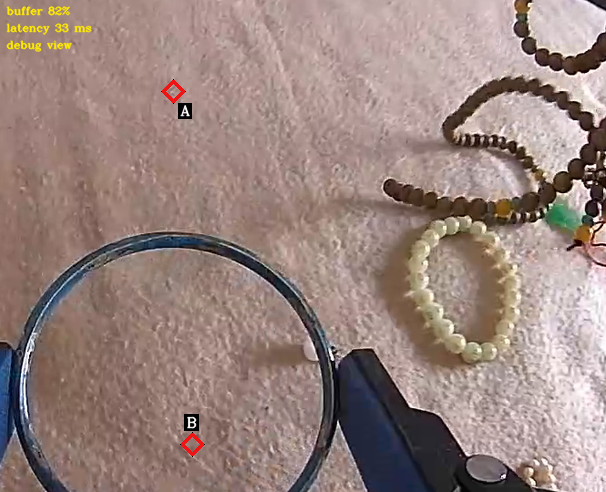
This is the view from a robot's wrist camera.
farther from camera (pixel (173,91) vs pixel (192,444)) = pixel (173,91)
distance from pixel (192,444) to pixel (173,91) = 5.8 in
